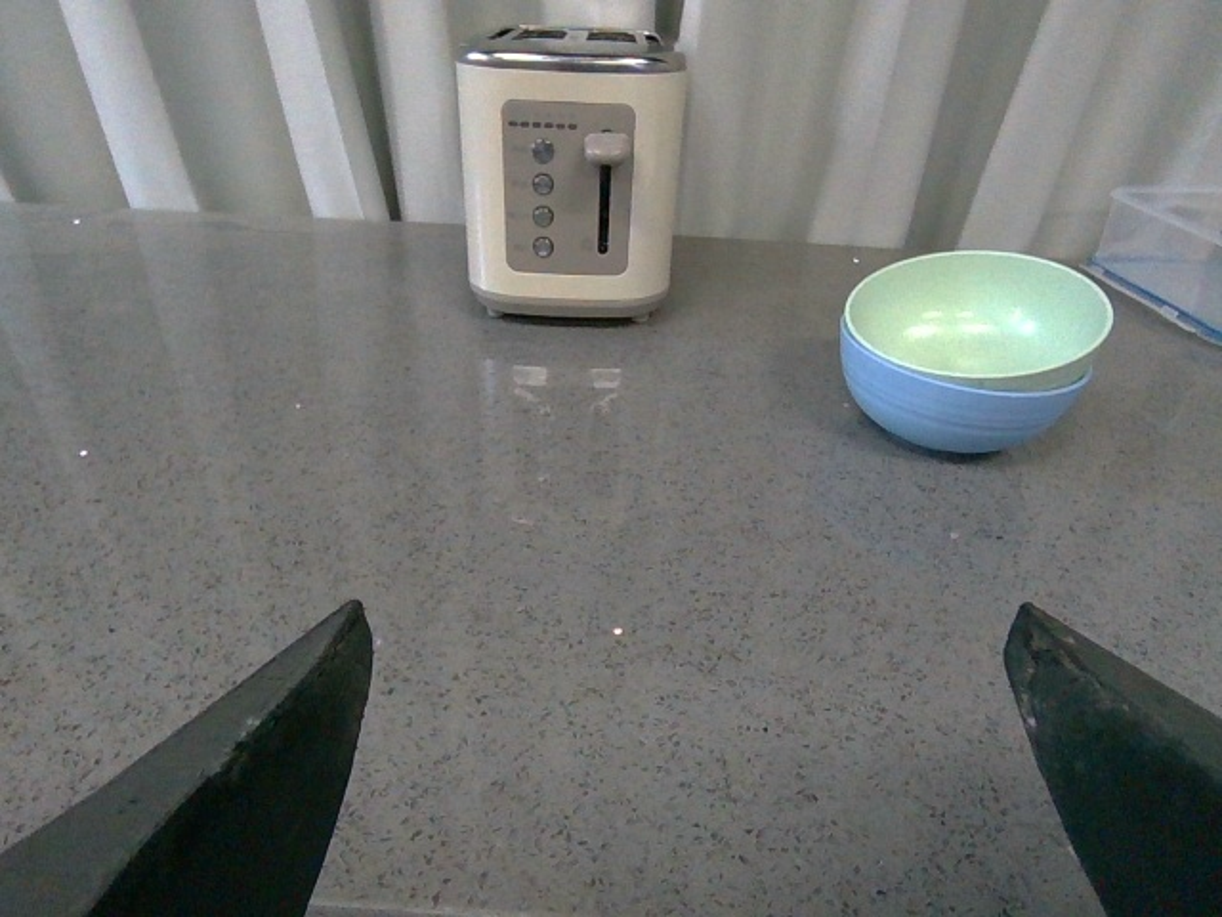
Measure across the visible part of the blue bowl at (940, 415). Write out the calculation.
True span ~ 10.7 cm
Edges: (845, 375), (1056, 420)
Apparent span = sqrt((1056 - 845)**2 + (420 - 375)**2) = 216 px
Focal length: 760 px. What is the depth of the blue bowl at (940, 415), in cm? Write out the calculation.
Depth = focal length * true span / apparent span = 760 * 10.7 / 216 = 37.6 cm
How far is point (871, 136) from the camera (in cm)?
70.8
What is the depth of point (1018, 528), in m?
0.37
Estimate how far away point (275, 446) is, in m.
0.41
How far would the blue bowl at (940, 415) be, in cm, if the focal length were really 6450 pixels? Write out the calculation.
Depth = focal length * true span / apparent span = 6450 * 10.7 / 216 = 319.5 cm
